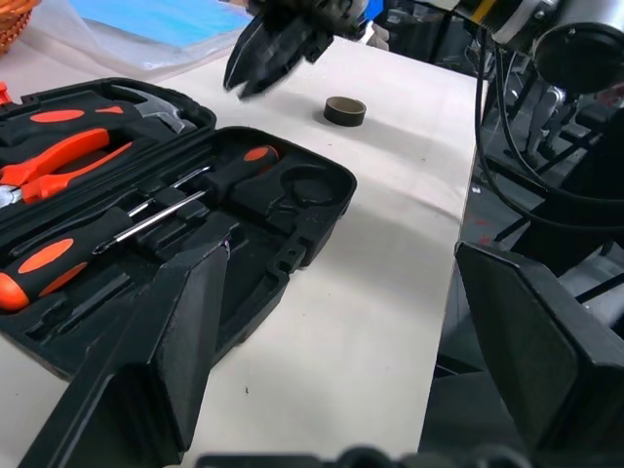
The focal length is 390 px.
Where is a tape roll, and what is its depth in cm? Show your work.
Position in the image: (343, 111)
Edges: (324, 106), (364, 116)
Size in the image = √((364 - 324)² + (116 - 106)²) = 41 px
True size ≈ 4.8 cm
Distance = focal length × true size / size in the image = 390 × 4.8 / 41 = 45.7 cm
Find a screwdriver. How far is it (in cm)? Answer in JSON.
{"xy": [46, 268], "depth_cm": 20.0}
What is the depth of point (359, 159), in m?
0.401
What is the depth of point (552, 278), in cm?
7.5
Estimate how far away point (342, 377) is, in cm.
21.3
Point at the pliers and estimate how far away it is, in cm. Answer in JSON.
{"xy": [29, 180], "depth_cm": 24.6}
